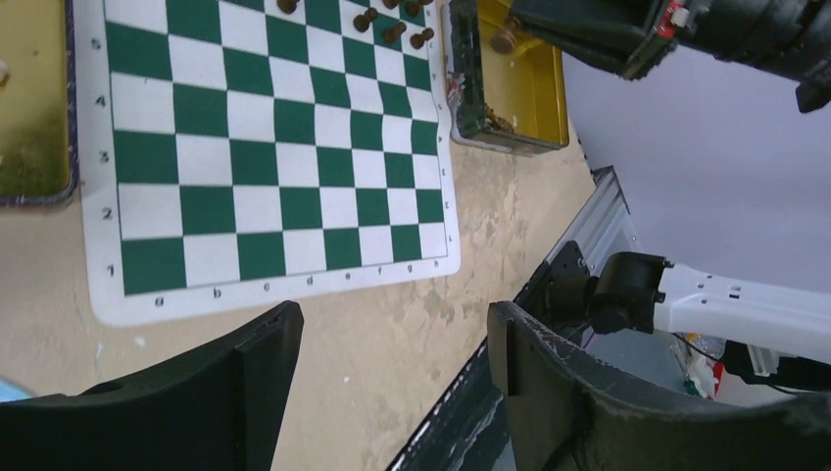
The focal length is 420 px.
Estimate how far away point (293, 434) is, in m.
0.340
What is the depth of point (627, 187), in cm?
73.7
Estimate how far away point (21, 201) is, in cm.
24.5
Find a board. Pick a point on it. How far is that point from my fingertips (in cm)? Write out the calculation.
Where the fingertips would meet: at (399, 311), depth ≈ 14.8 cm
Board: at (264, 120), depth ≈ 34.4 cm
Forward = object depth − fingertip depth = 34.4 − 14.8 = 19.6 cm
Right of the fingertips ≈ -12.2 cm
Down from the fingertips ≈ -12.3 cm
Straight-line distance = √(forward² + right² + down²) = √(19.6² + (-12.2)² + (-12.3)²) = 26.2 cm
